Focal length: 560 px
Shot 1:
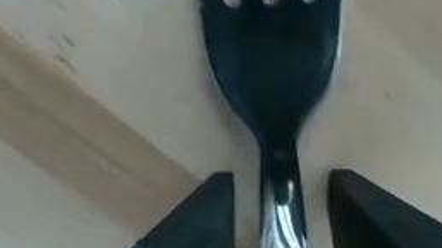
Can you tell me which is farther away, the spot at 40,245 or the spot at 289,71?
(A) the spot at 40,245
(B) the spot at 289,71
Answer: (A) the spot at 40,245
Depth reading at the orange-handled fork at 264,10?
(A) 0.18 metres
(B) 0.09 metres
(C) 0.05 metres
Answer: (B) 0.09 metres
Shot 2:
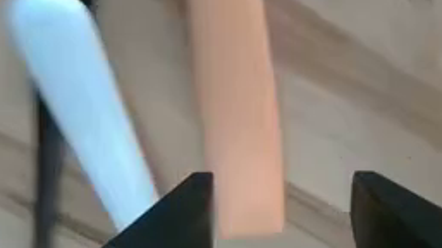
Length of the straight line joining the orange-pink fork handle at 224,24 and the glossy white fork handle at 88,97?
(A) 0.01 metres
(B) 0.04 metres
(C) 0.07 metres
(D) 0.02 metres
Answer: (B) 0.04 metres
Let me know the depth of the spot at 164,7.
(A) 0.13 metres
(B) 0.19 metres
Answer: (A) 0.13 metres
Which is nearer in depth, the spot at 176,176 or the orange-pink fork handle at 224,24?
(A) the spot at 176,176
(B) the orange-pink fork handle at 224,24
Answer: (B) the orange-pink fork handle at 224,24
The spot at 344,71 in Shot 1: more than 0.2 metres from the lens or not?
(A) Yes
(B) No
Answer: (B) No
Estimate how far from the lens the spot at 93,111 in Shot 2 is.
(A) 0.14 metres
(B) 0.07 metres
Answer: (A) 0.14 metres
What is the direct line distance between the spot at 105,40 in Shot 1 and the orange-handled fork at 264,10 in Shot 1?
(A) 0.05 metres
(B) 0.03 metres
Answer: (B) 0.03 metres
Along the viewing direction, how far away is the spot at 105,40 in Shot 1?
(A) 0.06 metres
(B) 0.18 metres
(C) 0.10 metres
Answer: (C) 0.10 metres
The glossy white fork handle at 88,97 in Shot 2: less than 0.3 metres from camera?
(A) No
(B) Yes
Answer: (B) Yes
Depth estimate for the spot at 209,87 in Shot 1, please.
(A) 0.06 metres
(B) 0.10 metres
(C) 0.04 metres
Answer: (B) 0.10 metres
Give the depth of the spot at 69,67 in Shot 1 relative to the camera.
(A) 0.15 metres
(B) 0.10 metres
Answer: (B) 0.10 metres
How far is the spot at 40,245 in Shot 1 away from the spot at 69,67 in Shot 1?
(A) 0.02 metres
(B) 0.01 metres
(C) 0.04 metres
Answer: (C) 0.04 metres
